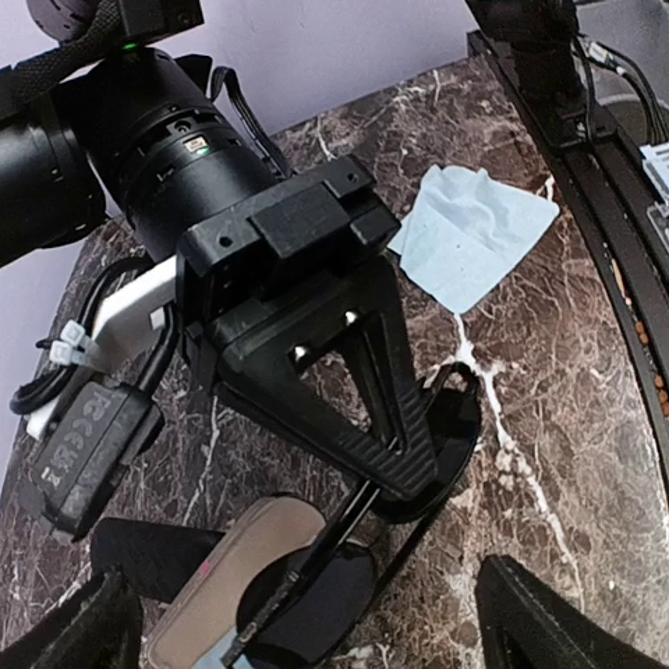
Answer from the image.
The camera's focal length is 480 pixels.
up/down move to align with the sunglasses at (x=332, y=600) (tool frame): down: 2.3 in
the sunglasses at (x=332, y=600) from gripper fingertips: 2.7 in
